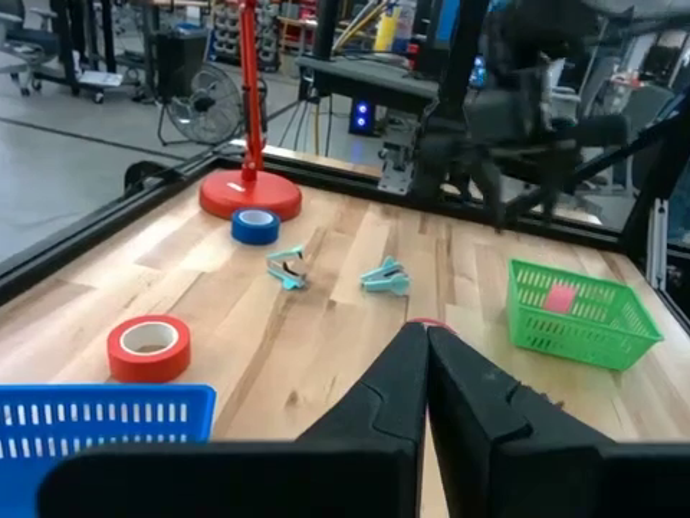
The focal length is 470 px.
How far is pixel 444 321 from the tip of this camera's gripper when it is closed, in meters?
0.442

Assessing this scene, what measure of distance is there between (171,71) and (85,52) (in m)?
0.842

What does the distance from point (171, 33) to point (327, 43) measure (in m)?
3.312

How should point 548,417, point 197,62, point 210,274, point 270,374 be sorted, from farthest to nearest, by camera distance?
1. point 197,62
2. point 210,274
3. point 270,374
4. point 548,417

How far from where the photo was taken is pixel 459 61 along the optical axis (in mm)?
661

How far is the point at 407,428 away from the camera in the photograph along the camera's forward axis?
0.061 meters

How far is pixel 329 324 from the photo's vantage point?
19.71 inches

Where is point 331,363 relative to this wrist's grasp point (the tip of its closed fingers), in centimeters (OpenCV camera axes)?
(-3.1, 7.9, 33.9)

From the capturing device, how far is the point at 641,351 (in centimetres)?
45.8

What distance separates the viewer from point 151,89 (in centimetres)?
433.9

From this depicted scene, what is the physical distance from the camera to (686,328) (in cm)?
58.5

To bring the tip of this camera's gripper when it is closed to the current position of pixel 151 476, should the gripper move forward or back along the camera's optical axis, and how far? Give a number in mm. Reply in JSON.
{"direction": "back", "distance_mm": 71}

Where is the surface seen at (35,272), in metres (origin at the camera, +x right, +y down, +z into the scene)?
(-0.306, 0.014, 0.486)

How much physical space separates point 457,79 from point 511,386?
0.680 metres

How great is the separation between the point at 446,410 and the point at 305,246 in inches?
22.53

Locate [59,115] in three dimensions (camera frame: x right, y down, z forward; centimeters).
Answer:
(-223.8, -112.5, 385.4)

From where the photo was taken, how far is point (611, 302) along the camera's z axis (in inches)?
21.43

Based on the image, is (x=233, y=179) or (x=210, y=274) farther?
(x=233, y=179)

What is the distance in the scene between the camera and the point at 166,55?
13.420 ft

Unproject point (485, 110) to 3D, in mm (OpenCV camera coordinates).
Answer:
(117, -123, 380)

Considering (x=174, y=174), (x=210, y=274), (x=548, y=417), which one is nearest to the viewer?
(x=548, y=417)

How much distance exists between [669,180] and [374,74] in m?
0.795

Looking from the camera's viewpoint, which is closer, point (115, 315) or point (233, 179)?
point (115, 315)

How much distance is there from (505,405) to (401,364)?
0.070 ft

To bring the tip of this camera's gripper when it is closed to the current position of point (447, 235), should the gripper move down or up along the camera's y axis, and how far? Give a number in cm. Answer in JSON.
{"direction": "up", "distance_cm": 5.9}

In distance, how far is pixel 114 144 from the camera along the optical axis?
3487mm
